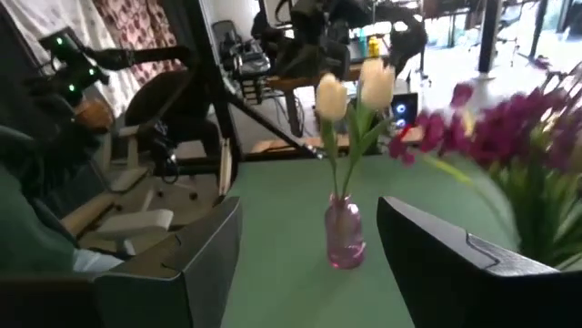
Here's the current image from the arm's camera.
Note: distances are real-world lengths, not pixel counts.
Question: Can you measure point (288, 202) to point (482, 49)? Roughly is fine. Say it as you would aloud.
Answer: Three hundred eighty-six centimetres

Question: Calculate the distance from point (472, 179) to point (83, 19). Roughly is fine. Say it as you would aloud.
Answer: Three hundred twenty-six centimetres

Question: How far into the scene is point (482, 49), counting from the camera? Roughly is fine. Say it as you would aloud.
Answer: Three hundred forty-six centimetres

Question: Between point (175, 38) and point (188, 236), how far is it? Roughly is fine. Say it as you would aloud.
Answer: Four hundred thirty-eight centimetres

Question: At what distance from the camera does point (288, 202) appear? Roughly is fine. Say it as you would aloud.
Answer: Sixty-nine centimetres

Question: Out of point (286, 121) and point (472, 179), which is closer in?
Answer: Point (472, 179)

Question: Estimate the distance from the camera to point (188, 236). Roughly is fine. Say it as you would aloud.
Answer: Seven centimetres

